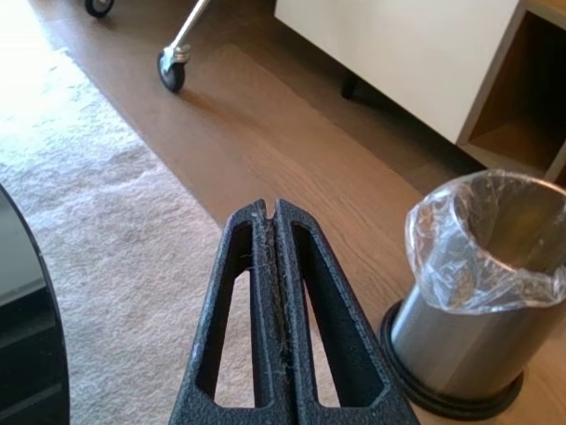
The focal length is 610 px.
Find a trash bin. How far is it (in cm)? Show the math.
Location: (512, 241)
Edges: (468, 419), (534, 177)
Size in the image = √((534 - 468)² + (419 - 177)²) = 251 px
Actual size ≈ 36.5 cm
Depth = focal length · actual size / size in the image = 610 · 36.5 / 251 = 88.7 cm
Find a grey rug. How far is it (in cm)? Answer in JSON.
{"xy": [125, 229], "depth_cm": 114.0}
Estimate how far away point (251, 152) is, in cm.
133.6
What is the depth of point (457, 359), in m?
0.86
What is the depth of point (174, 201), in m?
1.20
